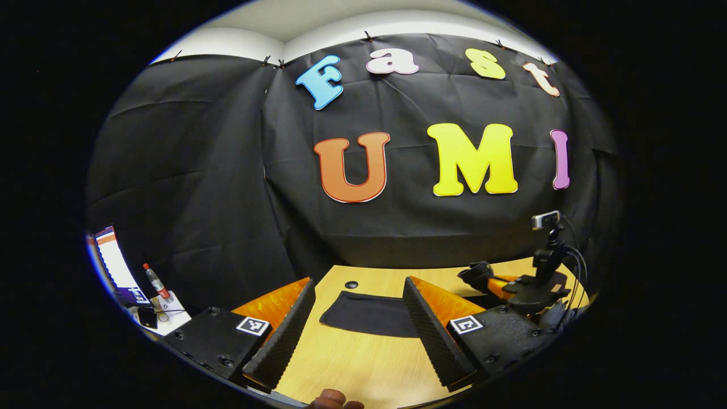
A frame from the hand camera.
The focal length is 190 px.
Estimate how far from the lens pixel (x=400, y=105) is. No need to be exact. approx. 59 centimeters
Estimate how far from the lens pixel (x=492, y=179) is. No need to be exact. approx. 52 centimeters
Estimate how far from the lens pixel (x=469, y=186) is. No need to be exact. approx. 56 centimeters
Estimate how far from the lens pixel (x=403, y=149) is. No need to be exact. approx. 61 centimeters
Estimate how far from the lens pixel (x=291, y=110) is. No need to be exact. approx. 72 centimeters
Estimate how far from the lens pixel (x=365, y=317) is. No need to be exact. approx. 51 centimeters
